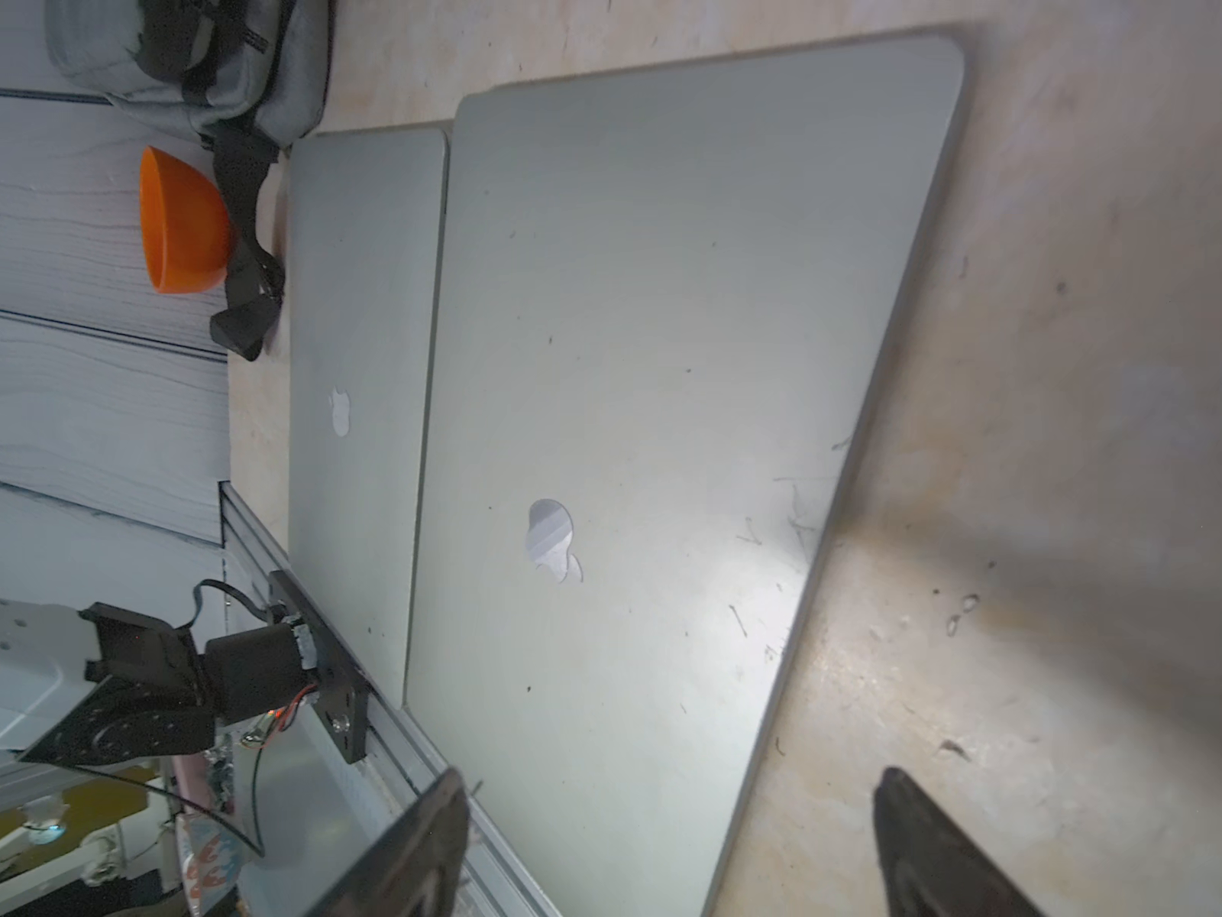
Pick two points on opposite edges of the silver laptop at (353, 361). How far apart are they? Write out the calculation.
Physical span ≈ 31.0 cm
Endpoints: (334, 627), (370, 131)
Span in pixels = √((370 − 334)² + (627 − 131)²) = 497 px
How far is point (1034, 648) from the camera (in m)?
0.116
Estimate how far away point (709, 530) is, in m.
0.160
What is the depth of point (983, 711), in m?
0.123
